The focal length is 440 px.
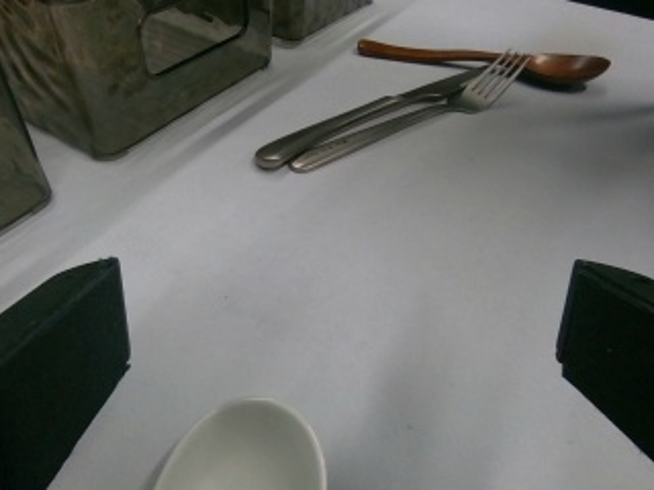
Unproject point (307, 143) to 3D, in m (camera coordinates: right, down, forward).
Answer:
(-0.011, -0.055, 0.239)

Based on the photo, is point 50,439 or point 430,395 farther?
point 430,395

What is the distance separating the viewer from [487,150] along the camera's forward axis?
266 millimetres

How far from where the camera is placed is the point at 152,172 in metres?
0.214

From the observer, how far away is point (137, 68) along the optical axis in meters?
0.204

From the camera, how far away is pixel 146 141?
0.753 feet

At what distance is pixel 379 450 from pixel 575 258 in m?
0.136

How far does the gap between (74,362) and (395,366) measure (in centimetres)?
11.7

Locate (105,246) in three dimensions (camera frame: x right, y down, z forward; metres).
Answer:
(-0.092, 0.000, 0.179)

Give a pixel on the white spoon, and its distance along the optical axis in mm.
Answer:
[242, 448], 128 mm

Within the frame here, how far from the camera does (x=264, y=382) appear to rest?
0.488 feet

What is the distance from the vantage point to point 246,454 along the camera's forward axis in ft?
0.419

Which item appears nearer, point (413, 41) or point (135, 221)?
point (135, 221)

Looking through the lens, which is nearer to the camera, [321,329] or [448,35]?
[321,329]

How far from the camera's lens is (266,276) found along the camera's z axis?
7.08 inches

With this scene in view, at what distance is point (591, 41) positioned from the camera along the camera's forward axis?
41.1cm

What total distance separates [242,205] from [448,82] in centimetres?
18.6

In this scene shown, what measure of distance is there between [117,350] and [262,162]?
0.518 feet
